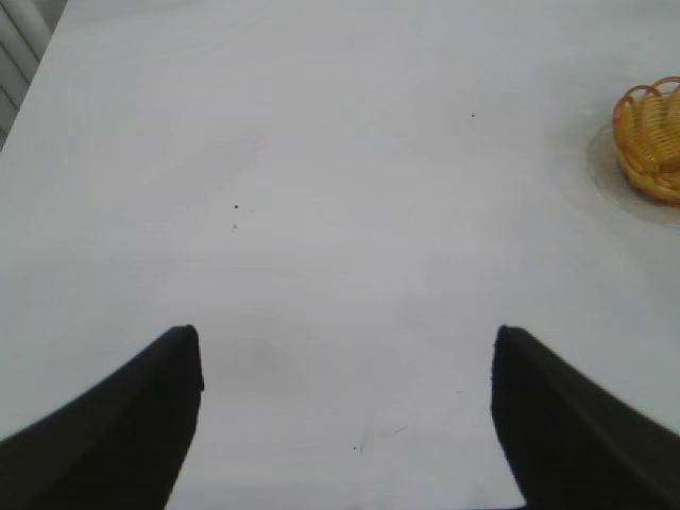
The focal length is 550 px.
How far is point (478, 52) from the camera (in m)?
0.54
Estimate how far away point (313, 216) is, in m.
0.42
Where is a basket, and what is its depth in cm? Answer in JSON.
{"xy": [648, 112], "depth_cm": 42.9}
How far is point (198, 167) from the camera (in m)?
0.45
